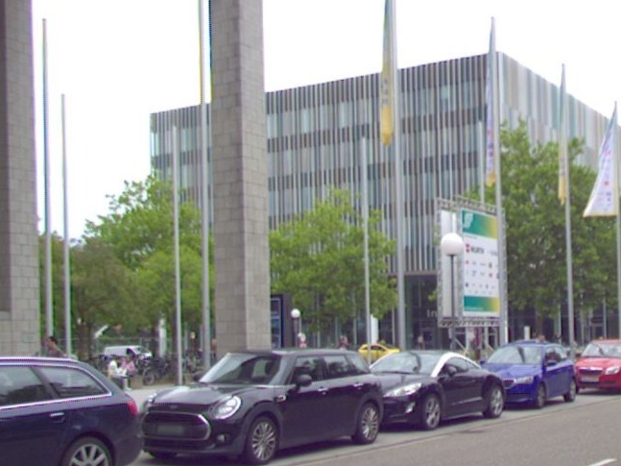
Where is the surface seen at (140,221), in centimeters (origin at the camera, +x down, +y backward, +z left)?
(-56, -6182, 1029)

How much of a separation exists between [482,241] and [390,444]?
1429cm

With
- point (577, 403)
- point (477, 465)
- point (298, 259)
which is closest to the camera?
point (477, 465)

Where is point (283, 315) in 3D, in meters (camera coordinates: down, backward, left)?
(1.85, -22.10, 0.55)

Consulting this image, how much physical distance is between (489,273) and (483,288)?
25.8 inches

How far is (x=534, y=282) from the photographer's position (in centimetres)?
4759

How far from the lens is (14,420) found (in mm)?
9279

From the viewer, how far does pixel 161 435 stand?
471 inches

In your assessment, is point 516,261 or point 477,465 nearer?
point 477,465

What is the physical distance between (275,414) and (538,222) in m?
35.0

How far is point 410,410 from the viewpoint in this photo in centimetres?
1601

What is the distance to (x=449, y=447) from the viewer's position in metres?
14.4

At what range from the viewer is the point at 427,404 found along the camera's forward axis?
16303mm

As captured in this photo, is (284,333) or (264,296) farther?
(284,333)

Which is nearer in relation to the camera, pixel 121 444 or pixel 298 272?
pixel 121 444

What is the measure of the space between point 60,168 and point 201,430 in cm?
2433

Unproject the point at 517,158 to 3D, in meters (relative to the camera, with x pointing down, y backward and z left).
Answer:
(-3.92, -50.67, -11.15)

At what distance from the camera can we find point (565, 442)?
46.2 ft

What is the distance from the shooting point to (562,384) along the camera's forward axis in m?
22.3

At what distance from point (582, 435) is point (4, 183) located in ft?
38.0

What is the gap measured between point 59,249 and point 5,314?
23395 mm

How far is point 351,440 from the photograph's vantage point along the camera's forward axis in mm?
14172

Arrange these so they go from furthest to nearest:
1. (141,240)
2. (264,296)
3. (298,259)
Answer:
(141,240) > (298,259) > (264,296)
